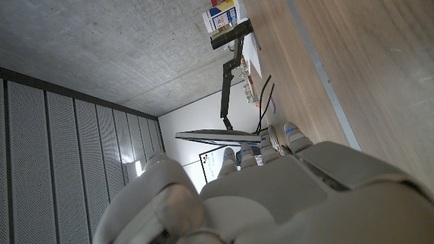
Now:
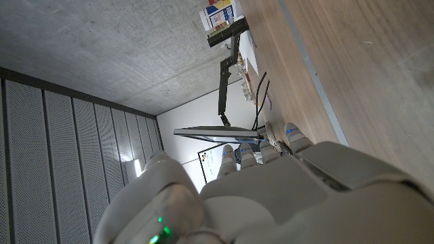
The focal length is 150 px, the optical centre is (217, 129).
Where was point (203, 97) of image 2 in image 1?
[205, 98]
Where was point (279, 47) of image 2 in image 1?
[286, 51]
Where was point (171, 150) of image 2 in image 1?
[173, 152]
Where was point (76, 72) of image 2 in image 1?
[79, 74]
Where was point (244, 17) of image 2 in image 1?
[248, 20]
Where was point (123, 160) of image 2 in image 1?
[124, 161]
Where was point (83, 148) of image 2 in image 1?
[84, 149]
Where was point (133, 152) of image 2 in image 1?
[135, 154]
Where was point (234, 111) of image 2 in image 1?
[237, 115]
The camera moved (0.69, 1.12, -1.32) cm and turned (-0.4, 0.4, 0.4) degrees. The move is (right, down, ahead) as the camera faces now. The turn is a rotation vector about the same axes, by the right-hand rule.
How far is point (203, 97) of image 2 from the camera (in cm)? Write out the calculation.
Same point in image 1: (205, 98)
Lens distortion: small
With the camera's turn undone = (205, 98) rotated by (0.4, -0.4, -0.4) degrees = (204, 97)
Disparity in x = 204 - 203 = 1 px, too small to triangulate
Estimated depth ≈ 242.6 cm
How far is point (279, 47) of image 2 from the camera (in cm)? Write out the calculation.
Same point in image 1: (286, 51)
Lens distortion: small, but non-square pixels can throw off triangulation
Estimated depth ≈ 34.4 cm
